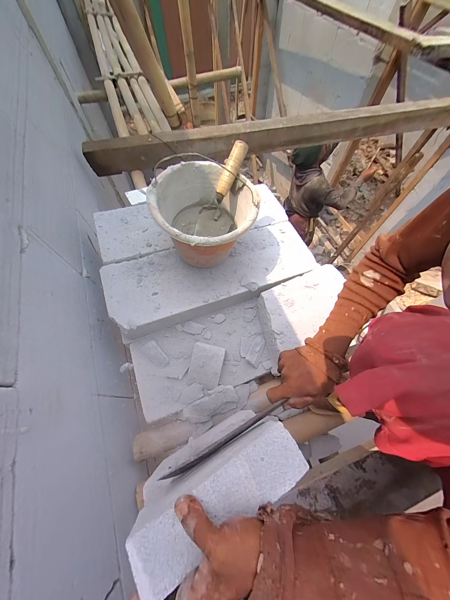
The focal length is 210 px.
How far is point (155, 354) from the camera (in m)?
0.532
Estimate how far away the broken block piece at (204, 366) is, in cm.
51.6
